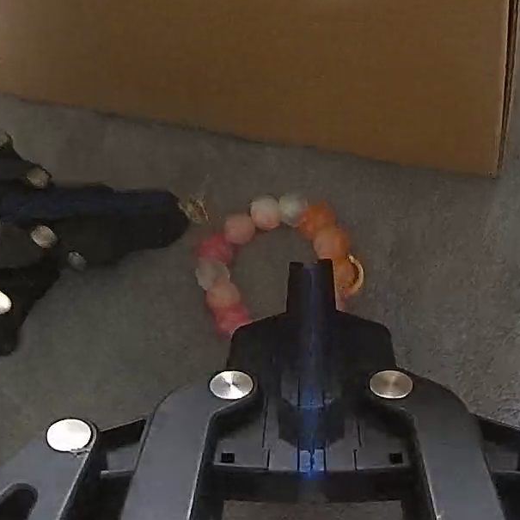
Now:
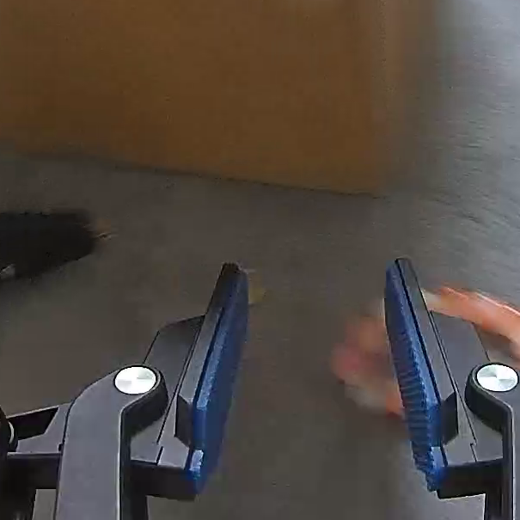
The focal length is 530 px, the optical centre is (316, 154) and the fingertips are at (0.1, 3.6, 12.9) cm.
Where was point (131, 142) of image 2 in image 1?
[217, 103]
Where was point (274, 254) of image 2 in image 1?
[375, 241]
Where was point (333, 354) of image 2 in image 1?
[445, 357]
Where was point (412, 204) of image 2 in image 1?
out of view
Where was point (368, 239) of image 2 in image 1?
[485, 227]
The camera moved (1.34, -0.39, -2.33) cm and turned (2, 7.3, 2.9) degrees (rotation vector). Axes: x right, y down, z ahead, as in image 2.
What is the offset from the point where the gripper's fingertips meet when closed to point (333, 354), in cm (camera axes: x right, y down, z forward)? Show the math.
Match in image 1: (445, 357)
Lens distortion: too large to triangulate
Estimated depth ≈ 14.1 cm
Right of the camera ≈ 0.5 cm
Down from the camera ≈ 5.6 cm
From the fingertips = (right, down, depth) − fingertips = (0.5, 5.6, 14.1) − (0.1, 3.6, 12.9) = (0.4, 2.0, 1.2) cm
Between the fingers? no
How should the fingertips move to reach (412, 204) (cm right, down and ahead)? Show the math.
Match in image 1: out of view, so can't triangulate
Estimated depth ≈ 17.8 cm
Right of the camera = (x − centre x) × depth / focal length = (412 − 316) × 17.8 / 530 = 3.2 cm
Down from the camera = (y − centre y) × depth / focal length = (204 − 154) × 17.8 / 530 = 1.7 cm
From the fingertips = (right, down, depth) − fingertips = (3.2, 1.7, 17.8) − (0.1, 3.6, 12.9) = (3.1, -1.9, 4.9) cm
Between the fingers? no
